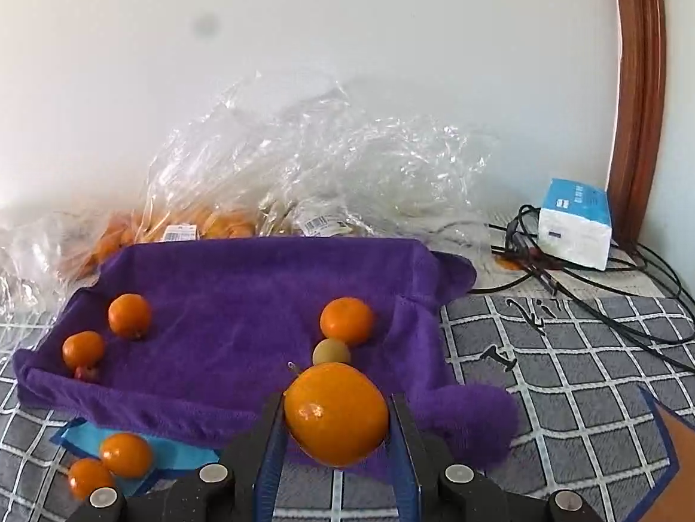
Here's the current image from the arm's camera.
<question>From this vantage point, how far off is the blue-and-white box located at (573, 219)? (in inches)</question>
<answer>Roughly 13.0 in.</answer>
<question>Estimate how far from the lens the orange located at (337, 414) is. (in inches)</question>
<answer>Roughly 3.9 in.</answer>
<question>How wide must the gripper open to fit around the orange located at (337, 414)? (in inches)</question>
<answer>Roughly 1.2 in.</answer>
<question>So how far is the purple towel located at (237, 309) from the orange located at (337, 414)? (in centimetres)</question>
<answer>Roughly 24.5 cm.</answer>
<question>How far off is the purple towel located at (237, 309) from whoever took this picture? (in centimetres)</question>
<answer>Roughly 32.6 cm.</answer>
